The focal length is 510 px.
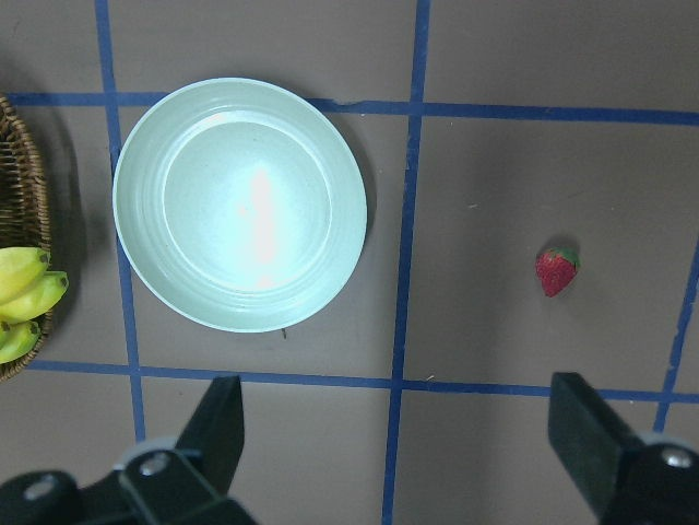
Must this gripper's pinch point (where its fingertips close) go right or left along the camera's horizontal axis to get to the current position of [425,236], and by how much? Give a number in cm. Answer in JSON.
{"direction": "right", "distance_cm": 4.4}

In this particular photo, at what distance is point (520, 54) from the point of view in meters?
0.378

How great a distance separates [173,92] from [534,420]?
1.367ft

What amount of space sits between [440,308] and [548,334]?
96 mm

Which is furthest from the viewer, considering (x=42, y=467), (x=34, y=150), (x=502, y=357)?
(x=42, y=467)

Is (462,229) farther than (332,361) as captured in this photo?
No

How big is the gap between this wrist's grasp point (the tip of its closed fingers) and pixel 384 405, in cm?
32.2

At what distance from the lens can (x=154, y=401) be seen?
18.68 inches

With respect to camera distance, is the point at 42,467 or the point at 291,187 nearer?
the point at 291,187

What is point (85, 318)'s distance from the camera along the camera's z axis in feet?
1.489

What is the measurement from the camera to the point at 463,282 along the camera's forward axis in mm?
431

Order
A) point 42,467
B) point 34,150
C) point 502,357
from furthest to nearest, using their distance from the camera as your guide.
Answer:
point 42,467
point 502,357
point 34,150

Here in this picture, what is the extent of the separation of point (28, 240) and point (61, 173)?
2.39 inches

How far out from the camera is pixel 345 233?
0.406 metres

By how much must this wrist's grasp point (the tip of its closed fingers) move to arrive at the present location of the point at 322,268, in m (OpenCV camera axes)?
(-0.040, -0.032, 0.259)

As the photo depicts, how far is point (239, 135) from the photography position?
1.305ft

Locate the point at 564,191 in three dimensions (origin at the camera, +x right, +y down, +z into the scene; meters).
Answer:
(0.164, -0.055, 0.406)

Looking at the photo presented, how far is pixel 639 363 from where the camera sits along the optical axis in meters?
0.446

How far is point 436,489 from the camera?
0.491 metres

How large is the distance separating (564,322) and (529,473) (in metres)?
0.155

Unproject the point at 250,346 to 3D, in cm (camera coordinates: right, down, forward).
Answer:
(-9.6, 7.6, 45.5)

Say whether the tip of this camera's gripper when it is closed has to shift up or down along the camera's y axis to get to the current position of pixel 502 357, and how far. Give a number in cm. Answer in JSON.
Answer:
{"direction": "down", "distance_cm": 4.6}

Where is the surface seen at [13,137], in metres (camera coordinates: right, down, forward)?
(-0.268, -0.096, 0.395)

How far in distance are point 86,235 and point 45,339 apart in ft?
0.303

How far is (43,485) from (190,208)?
1.124 feet

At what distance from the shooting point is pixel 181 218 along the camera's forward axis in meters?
0.417

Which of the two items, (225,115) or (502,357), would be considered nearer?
(225,115)
